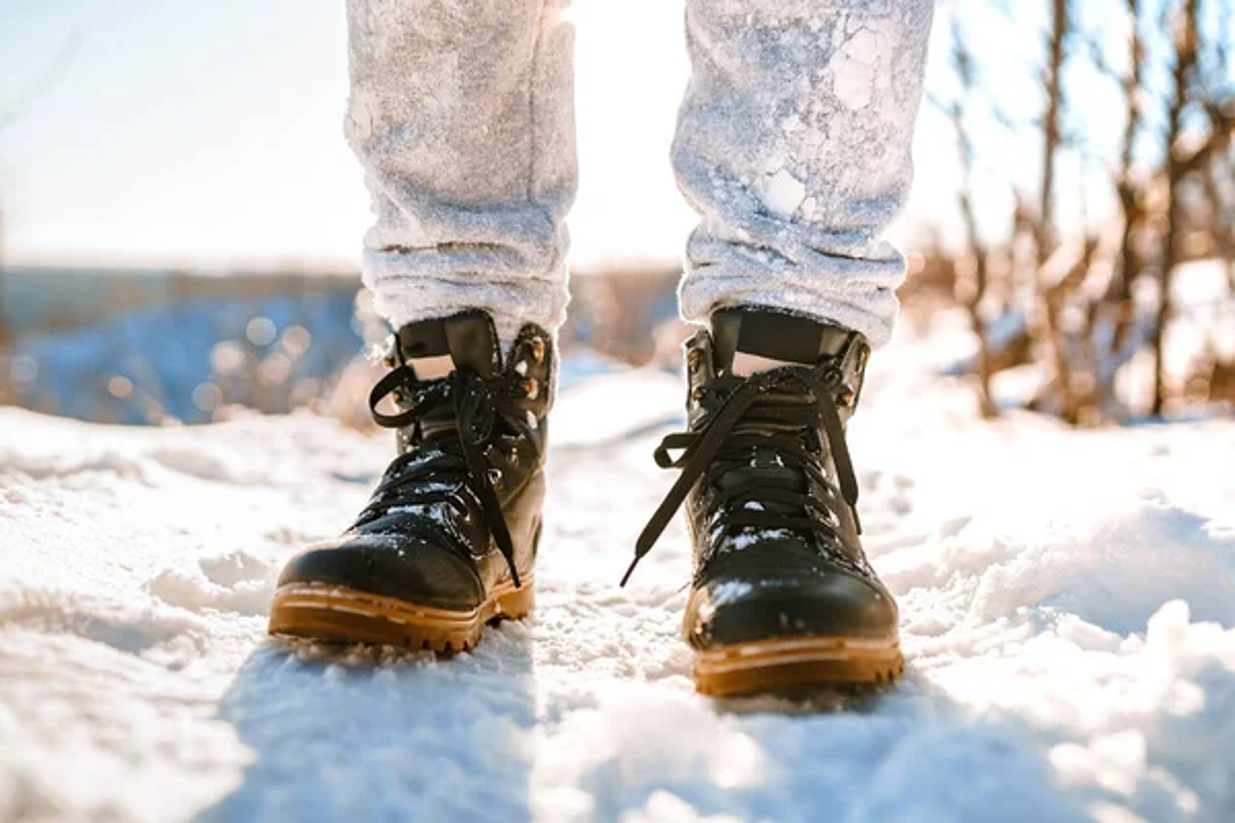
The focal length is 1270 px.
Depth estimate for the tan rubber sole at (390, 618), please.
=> 65.8 centimetres.
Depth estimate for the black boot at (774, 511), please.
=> 69.4 centimetres.
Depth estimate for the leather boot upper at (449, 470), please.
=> 75.2 centimetres.
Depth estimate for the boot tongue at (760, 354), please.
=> 72.9 centimetres.
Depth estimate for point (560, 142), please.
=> 84.1 centimetres.
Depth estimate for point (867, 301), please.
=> 73.7 centimetres.
